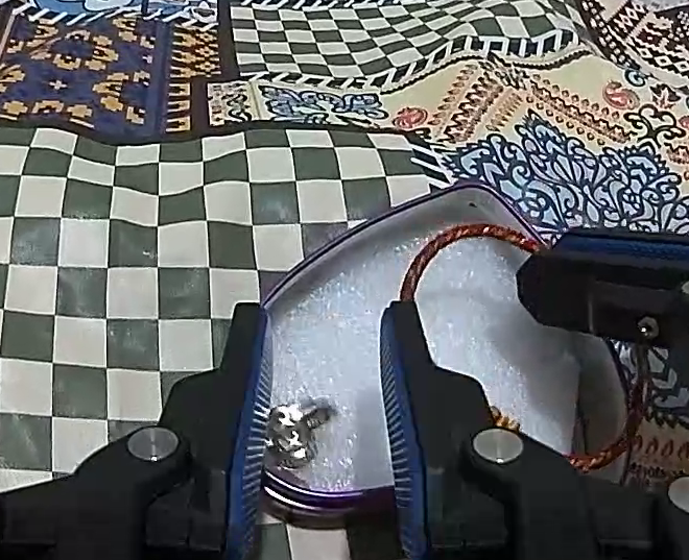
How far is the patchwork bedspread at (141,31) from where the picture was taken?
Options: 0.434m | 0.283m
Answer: 0.283m
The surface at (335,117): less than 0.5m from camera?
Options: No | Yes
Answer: Yes
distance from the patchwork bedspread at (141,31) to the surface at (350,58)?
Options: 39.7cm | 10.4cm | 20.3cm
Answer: 10.4cm
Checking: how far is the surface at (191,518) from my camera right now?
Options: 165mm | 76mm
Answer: 76mm
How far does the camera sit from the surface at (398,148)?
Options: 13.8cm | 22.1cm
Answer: 22.1cm
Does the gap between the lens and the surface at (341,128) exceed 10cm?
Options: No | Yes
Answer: Yes
